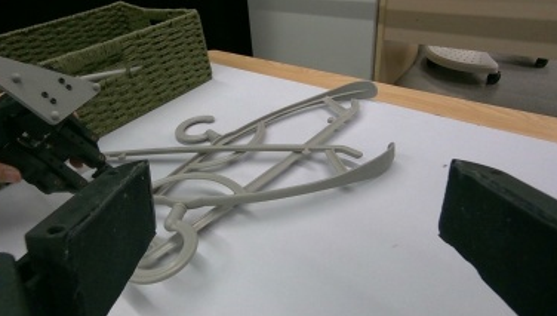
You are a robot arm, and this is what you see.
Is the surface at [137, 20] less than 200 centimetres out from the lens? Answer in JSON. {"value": true}
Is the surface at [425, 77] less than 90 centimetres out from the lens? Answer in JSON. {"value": false}
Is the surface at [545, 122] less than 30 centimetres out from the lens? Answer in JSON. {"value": false}
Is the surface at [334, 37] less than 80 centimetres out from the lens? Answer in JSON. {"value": false}
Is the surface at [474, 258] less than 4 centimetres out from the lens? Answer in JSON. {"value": false}
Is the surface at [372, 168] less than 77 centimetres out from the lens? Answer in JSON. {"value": true}
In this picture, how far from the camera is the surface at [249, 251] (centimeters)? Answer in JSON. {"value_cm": 28.1}
